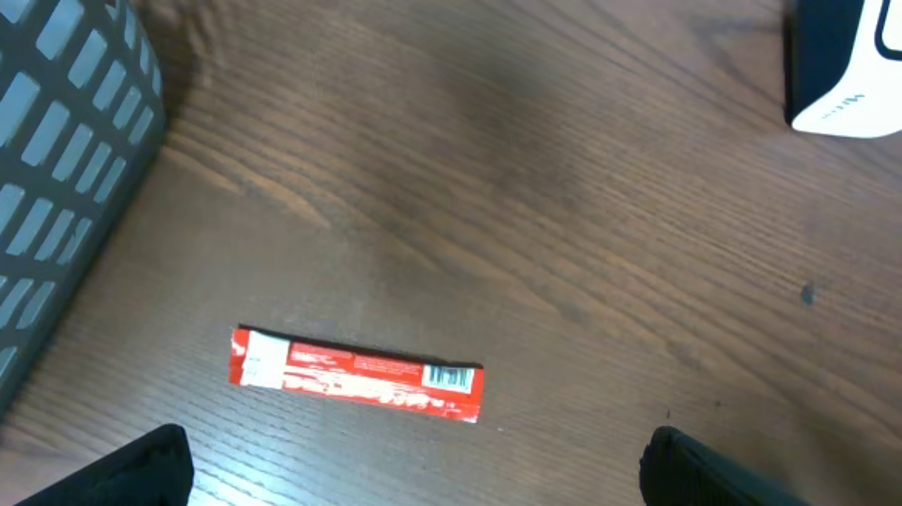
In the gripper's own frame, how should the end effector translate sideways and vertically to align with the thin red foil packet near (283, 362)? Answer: 80 millimetres to the left / 112 millimetres down
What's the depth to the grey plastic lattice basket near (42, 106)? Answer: Approximately 194 millimetres
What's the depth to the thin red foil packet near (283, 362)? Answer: Approximately 312 millimetres
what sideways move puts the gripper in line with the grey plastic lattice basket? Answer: 145 millimetres to the left
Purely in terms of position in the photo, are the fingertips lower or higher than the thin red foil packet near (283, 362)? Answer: Lower
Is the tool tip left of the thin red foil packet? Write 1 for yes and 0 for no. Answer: 0
